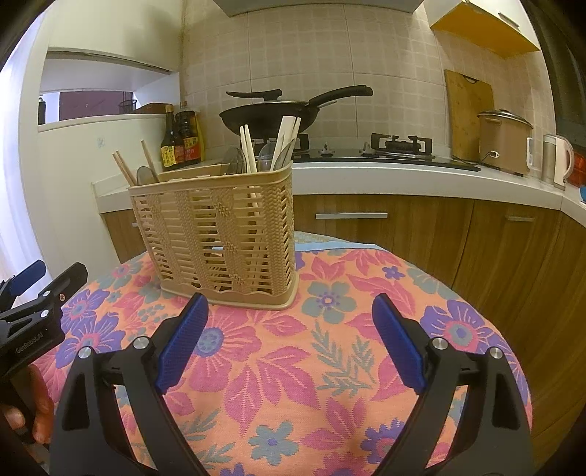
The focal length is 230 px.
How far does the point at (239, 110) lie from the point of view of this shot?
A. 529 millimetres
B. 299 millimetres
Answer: A
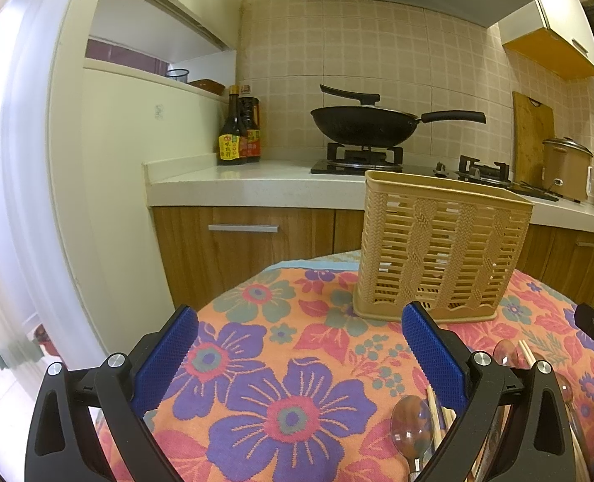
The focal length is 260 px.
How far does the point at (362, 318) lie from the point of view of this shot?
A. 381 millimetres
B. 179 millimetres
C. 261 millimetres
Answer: C
